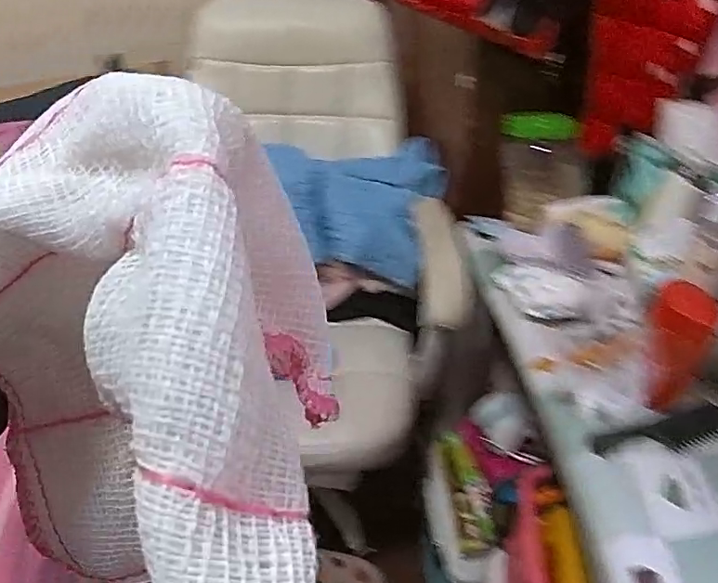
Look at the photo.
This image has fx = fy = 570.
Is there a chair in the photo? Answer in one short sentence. Yes, there is a chair in the photo.
Range to the cloth seen at (171, 322)? Answer in a sentence. The distance between the lens and the cloth seen at (171, 322) is 2.7 inches.
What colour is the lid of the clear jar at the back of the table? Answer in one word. Green
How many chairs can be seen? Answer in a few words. One chair
How far does pixel (541, 258) lie from the point of view of this shot? Answer in a sentence. Pixel (541, 258) lies at roughly 30.6 inches from the camera.
Depth reading at pixel (611, 186)? Answer in a sentence. In this image, the depth of pixel (611, 186) is roughly 35.0 inches.
What's the range from the camera to pixel (399, 285)? Answer in a sentence. Pixel (399, 285) appears at a camera distance of 43.5 inches.
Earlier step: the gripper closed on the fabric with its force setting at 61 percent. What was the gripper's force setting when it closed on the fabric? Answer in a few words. 61 percent
